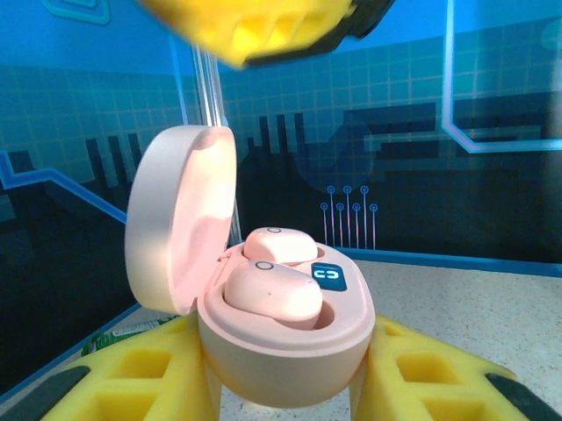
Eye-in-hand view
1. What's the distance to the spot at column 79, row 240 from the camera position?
Approximately 0.540 metres.
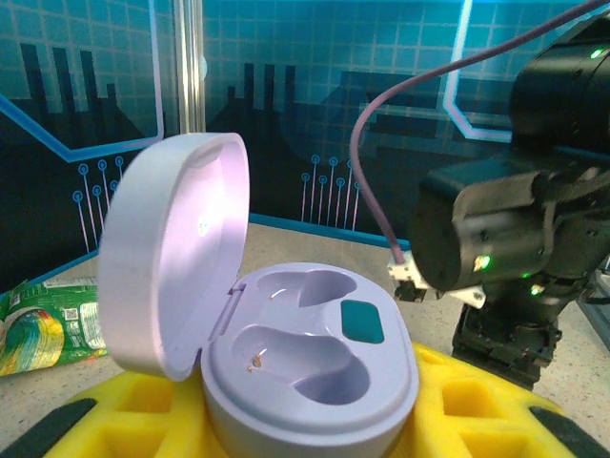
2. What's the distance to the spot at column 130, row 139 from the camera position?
Approximately 0.655 metres.
